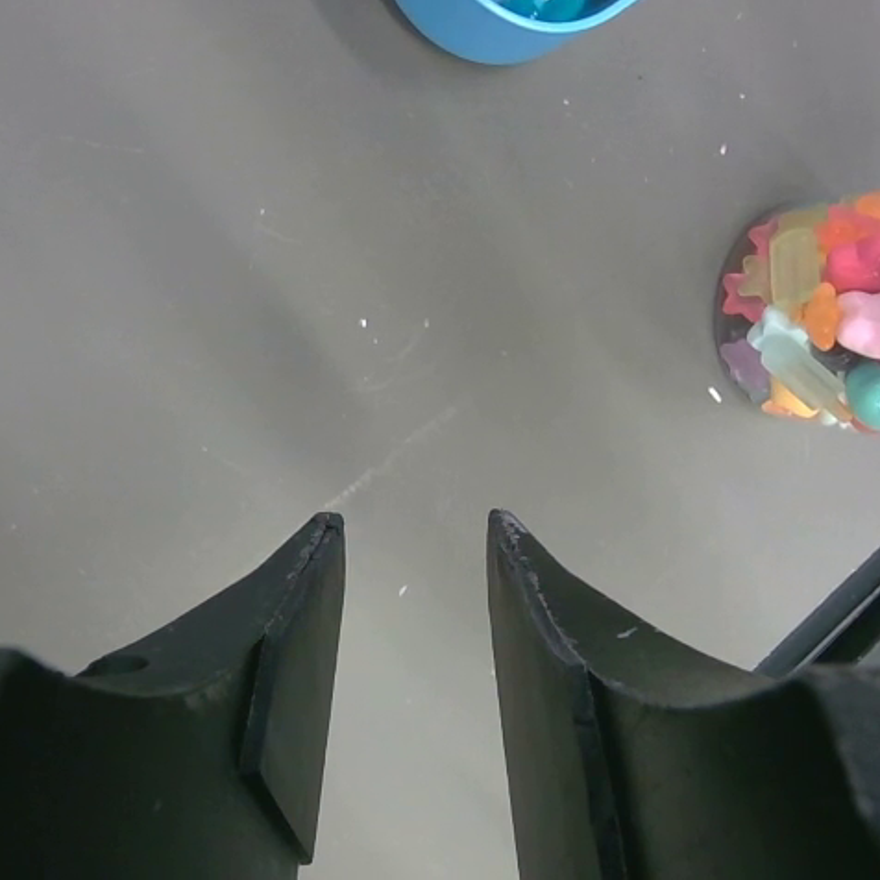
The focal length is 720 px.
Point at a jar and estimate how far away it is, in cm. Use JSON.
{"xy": [853, 320], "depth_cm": 22.3}
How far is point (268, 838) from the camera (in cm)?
7.8
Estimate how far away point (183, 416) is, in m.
0.219
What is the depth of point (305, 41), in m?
0.210
